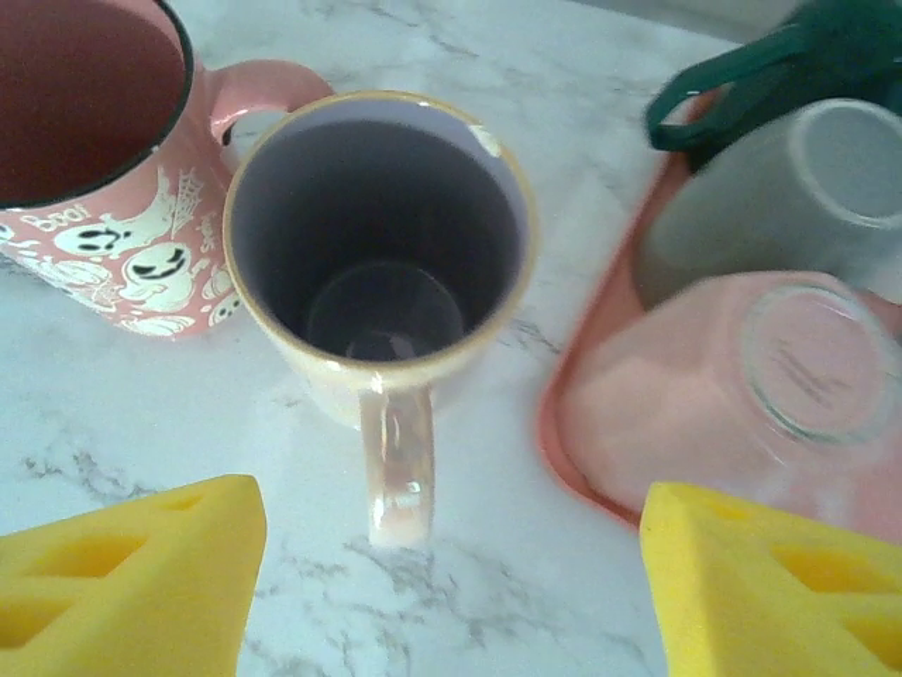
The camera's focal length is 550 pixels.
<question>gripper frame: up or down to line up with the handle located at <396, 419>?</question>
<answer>down</answer>
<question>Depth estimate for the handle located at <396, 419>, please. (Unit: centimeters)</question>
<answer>15.1</answer>
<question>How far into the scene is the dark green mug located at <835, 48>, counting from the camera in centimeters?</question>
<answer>21.6</answer>
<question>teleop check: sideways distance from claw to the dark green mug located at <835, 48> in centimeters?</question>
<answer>14.9 right</answer>
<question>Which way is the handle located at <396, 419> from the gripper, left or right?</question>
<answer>left</answer>
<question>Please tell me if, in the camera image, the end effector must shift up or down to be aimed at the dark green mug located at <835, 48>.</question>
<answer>up</answer>
